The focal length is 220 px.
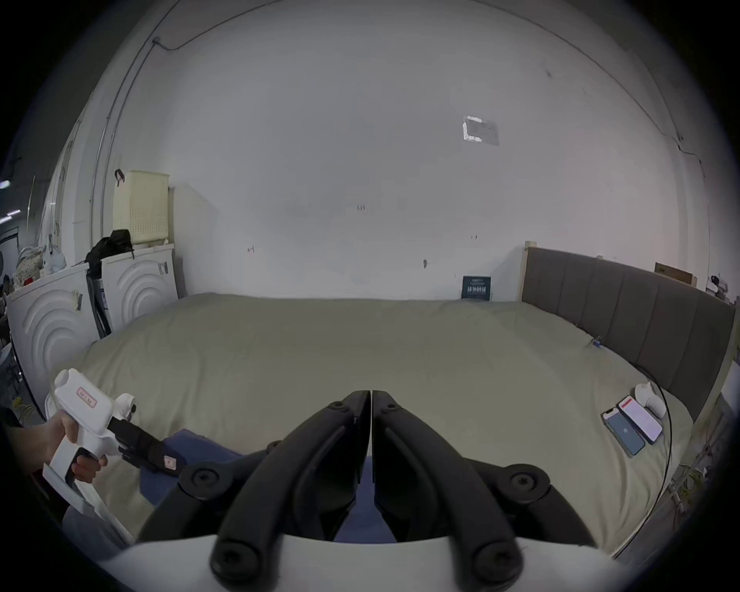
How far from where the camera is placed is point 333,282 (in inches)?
45.22

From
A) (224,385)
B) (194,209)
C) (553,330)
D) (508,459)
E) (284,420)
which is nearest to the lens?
(508,459)

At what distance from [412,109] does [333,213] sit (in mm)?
734

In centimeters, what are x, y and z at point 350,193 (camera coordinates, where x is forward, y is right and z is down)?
(102.7, -10.2, -51.9)

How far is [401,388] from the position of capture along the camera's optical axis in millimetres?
433

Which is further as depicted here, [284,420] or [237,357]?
[237,357]

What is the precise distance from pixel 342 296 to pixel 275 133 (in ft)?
3.338

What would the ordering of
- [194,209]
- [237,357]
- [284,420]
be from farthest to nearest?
[194,209], [237,357], [284,420]

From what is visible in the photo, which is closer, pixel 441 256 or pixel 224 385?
pixel 224 385

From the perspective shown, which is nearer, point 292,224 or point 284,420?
point 284,420

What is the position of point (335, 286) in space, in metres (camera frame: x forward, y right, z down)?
(1.152, -0.187, -0.054)

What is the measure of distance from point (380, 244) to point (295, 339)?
664mm

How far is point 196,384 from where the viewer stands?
37.7 centimetres

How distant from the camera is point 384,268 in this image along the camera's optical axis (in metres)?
1.123

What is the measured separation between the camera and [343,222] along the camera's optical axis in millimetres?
1067

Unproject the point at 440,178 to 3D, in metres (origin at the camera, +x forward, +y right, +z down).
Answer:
(0.989, 0.364, -0.610)

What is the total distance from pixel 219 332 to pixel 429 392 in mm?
696

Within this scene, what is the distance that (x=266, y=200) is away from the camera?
1037 millimetres

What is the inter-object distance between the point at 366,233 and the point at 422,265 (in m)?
0.337

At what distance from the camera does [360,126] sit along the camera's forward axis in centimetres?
92.0

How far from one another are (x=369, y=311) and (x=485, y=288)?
70.1 cm

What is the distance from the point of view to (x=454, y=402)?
0.380 m

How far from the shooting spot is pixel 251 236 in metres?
1.092
